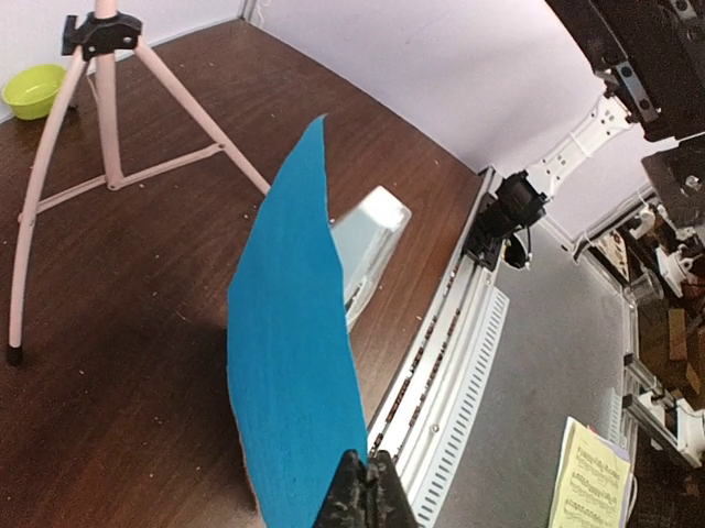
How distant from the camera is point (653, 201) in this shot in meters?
0.62

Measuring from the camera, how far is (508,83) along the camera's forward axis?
0.65 metres

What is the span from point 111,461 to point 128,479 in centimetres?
2.3

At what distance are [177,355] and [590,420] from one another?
2.197 ft

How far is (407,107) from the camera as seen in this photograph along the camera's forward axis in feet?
2.61

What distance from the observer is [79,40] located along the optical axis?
0.19m

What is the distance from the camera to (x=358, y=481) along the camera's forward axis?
0.251ft

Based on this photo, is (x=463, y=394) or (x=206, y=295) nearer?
(x=206, y=295)

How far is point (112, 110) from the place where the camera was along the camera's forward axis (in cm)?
27.8

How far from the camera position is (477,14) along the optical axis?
58.3cm

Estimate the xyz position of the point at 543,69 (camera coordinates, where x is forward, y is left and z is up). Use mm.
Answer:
(598, -359, 406)

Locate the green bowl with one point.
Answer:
(33,89)

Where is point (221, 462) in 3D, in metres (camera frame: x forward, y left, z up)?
(0.320, 0.140, -0.187)

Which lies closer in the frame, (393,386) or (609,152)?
(393,386)

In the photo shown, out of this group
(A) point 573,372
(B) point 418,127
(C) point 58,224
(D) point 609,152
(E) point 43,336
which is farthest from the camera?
(B) point 418,127

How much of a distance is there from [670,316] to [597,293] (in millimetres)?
2055

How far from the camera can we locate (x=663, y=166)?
0.431 feet

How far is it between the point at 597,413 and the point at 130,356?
2.454ft
